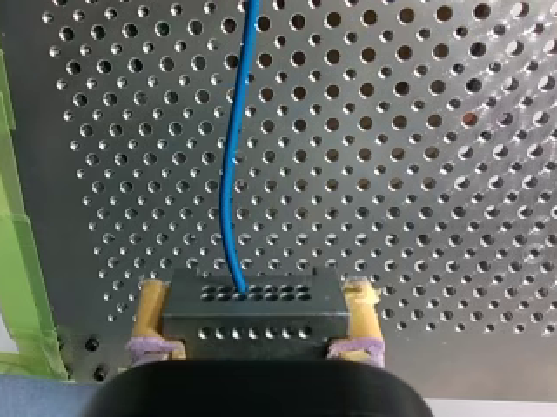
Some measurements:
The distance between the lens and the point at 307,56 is 30.6 centimetres.
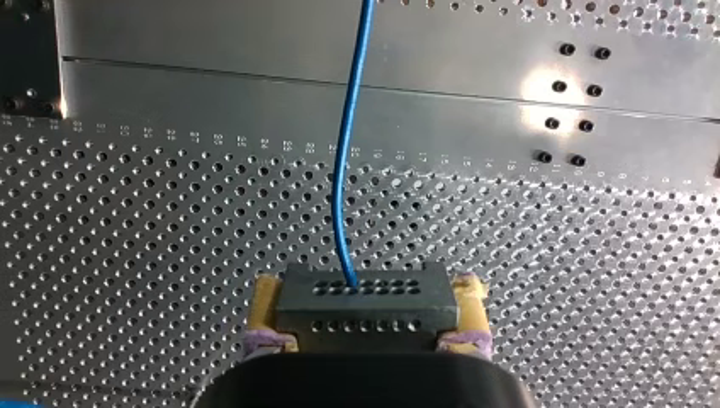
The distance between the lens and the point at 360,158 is 46.4 centimetres.
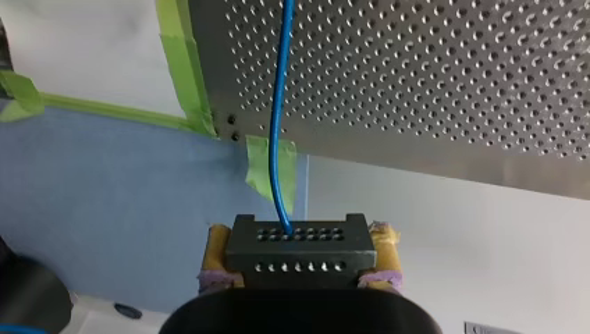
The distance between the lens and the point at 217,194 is 68.0 centimetres.
